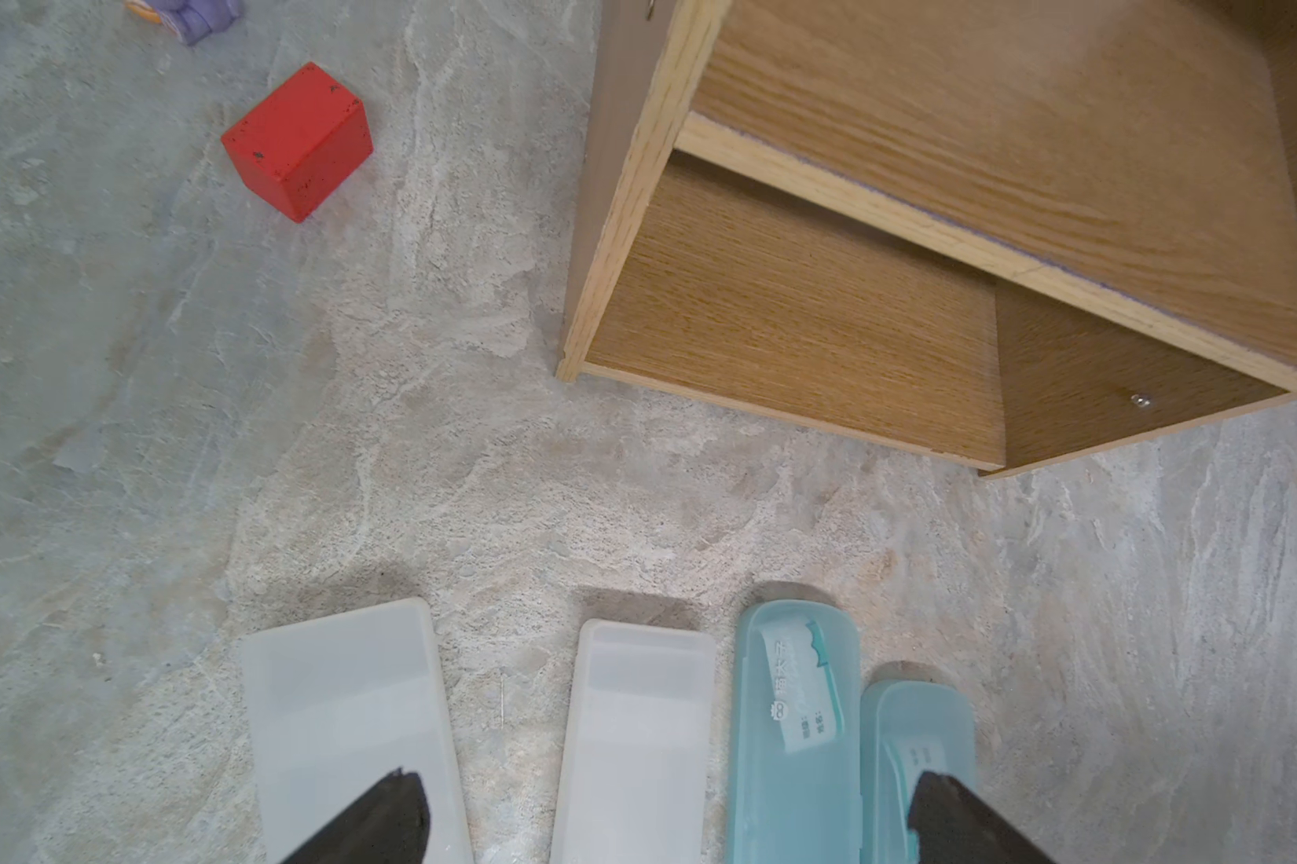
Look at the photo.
What size is the red block at (295, 139) along its longest edge? (in millimeters) Roughly is fine.
I'd guess 63 millimetres.

